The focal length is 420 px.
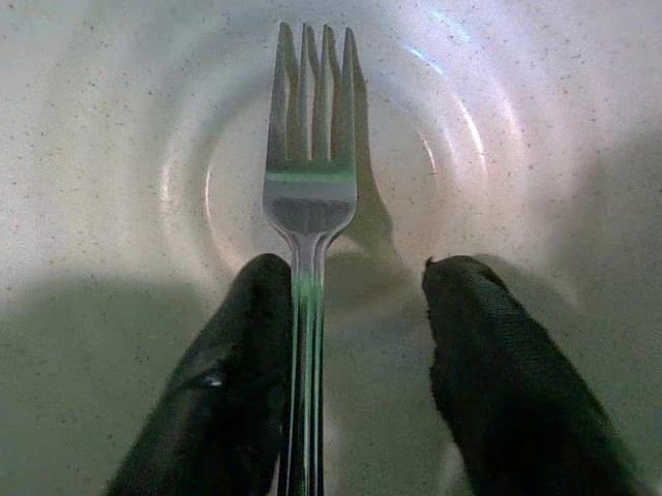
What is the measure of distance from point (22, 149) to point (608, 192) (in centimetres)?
15.3

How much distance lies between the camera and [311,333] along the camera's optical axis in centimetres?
9.1

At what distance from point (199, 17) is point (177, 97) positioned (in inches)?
0.85

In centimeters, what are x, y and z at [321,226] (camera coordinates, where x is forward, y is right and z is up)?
(10.9, -0.3, 0.5)

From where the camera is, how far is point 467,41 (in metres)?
0.109

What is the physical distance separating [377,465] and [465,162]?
8.3cm

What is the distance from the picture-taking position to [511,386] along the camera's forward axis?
0.206 feet

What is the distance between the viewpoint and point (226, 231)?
11.7 centimetres

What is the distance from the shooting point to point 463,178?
0.116m

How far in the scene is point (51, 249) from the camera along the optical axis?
11.4cm

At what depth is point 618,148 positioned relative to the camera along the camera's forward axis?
0.103 m

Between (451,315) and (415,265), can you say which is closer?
(451,315)

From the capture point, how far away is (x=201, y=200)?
0.118m

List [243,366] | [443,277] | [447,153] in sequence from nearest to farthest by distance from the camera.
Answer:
[243,366] < [443,277] < [447,153]

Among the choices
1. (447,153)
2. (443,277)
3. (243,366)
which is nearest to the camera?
(243,366)

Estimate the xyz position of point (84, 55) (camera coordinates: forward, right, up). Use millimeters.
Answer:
(111, -66, 50)

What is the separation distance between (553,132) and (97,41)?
12.2 cm

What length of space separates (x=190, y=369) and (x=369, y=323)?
2.38 inches

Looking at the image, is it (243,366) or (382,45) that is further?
(382,45)

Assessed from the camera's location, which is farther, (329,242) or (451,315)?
(329,242)

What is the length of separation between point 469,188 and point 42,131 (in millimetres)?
117

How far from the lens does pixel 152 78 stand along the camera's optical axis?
0.373ft

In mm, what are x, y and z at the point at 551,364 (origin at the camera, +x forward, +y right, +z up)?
(65, 34, -19)
